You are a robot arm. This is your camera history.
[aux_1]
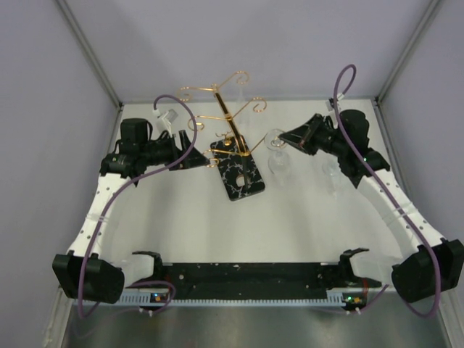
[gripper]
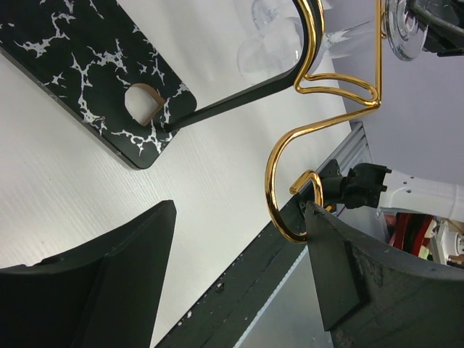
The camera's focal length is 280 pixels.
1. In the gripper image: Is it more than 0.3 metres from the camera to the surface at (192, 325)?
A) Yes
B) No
A
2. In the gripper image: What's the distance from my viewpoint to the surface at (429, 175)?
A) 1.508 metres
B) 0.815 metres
B
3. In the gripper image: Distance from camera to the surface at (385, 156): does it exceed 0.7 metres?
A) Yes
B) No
A
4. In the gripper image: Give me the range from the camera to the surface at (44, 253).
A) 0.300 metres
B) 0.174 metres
A
